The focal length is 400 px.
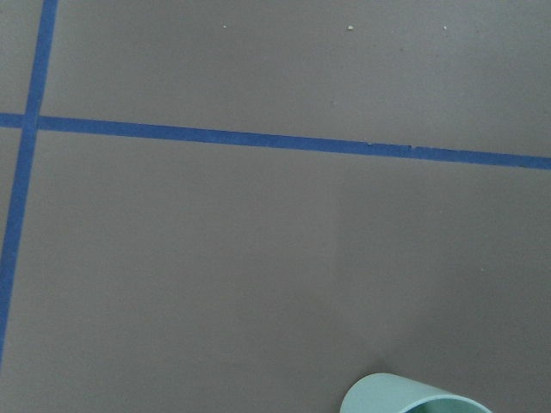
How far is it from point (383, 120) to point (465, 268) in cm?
12.2

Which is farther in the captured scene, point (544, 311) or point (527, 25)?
point (527, 25)

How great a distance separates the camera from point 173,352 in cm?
25.8

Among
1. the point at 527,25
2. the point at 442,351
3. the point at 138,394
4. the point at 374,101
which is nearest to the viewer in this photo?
the point at 138,394

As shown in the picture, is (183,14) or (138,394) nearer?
(138,394)

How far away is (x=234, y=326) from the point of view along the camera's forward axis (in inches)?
10.40

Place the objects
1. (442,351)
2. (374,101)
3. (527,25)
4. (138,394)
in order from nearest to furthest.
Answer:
(138,394) → (442,351) → (374,101) → (527,25)

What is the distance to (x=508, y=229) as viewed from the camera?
29.4 cm

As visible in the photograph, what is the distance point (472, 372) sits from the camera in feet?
0.91

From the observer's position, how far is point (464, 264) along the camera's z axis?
0.29 m

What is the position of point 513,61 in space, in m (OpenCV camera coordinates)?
(0.188, -0.116, 0.315)

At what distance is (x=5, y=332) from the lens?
0.25 meters

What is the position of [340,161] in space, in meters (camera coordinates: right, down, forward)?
(0.047, -0.034, 0.288)

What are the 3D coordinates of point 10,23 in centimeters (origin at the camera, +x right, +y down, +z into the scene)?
(-18.5, -12.9, 27.7)

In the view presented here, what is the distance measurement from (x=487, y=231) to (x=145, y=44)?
0.927 feet

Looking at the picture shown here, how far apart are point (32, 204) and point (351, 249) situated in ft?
0.71

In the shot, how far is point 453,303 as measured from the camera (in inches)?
11.10

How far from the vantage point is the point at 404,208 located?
288 mm

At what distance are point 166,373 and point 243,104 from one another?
189 millimetres

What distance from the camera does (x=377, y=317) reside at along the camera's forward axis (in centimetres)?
27.5

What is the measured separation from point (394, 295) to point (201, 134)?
176 mm

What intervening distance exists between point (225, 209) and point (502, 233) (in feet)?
0.67

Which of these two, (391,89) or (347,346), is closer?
(347,346)
